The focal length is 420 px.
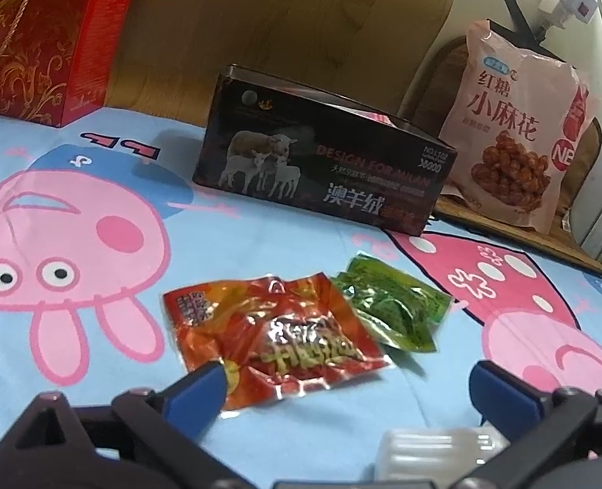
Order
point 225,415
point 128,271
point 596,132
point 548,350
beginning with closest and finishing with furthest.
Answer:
point 225,415, point 128,271, point 548,350, point 596,132

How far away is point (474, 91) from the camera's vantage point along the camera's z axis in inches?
17.36

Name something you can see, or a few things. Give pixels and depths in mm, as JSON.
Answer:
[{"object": "green packet", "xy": [391, 307], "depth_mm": 216}, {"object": "red packet", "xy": [276, 341], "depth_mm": 173}, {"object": "dark box", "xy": [323, 168], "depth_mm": 310}, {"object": "jelly cup", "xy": [435, 451], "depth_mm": 114}]

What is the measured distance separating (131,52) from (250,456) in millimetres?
447

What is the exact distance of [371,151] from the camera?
30.9cm

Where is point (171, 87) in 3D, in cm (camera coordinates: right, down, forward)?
(-15.4, -18.3, 44.5)

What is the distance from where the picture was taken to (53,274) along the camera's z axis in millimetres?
172

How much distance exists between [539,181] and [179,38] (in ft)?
1.540

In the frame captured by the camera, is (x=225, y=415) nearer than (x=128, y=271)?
Yes

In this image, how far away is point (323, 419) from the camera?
0.512 ft

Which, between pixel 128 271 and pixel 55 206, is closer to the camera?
pixel 128 271

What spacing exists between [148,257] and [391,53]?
39.1 cm

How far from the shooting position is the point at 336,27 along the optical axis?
0.431 meters

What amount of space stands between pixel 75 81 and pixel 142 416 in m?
0.345

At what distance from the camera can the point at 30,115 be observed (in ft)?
1.035

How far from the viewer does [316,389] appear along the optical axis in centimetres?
16.7

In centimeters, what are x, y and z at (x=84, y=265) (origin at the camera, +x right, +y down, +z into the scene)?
(-10.8, 0.9, 18.5)

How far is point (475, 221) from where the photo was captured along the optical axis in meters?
0.420
